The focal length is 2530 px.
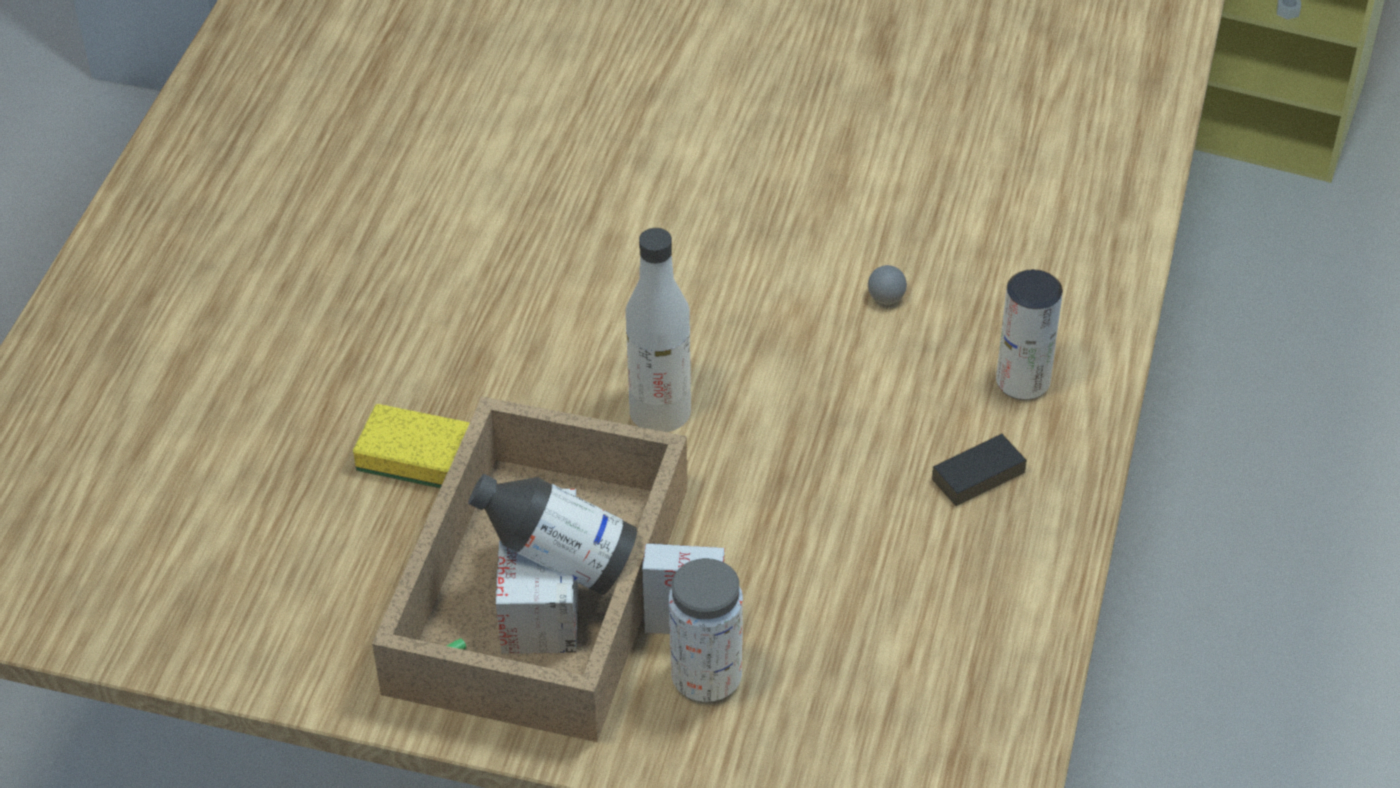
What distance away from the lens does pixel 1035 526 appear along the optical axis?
236.6 centimetres

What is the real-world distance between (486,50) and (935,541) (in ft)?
2.784

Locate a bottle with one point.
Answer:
(557, 529)

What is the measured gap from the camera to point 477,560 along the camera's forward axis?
92.12 inches

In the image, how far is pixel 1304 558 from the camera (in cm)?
335.2

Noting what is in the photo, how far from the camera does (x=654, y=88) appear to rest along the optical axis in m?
2.795

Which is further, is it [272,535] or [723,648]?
[272,535]

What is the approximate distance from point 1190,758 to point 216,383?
52.80 inches

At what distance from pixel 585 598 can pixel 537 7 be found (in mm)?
862

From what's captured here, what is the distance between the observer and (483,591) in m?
2.315

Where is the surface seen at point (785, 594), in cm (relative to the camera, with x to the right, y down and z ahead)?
(7.8, 18.3, 231.4)

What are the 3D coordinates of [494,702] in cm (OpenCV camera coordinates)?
(-17.9, 26.8, 220.1)

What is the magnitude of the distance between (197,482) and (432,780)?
2.716 ft

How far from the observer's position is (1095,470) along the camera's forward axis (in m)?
2.413

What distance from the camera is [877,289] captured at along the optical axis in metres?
2.541

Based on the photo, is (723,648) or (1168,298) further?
(1168,298)

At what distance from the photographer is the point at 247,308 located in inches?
101.12
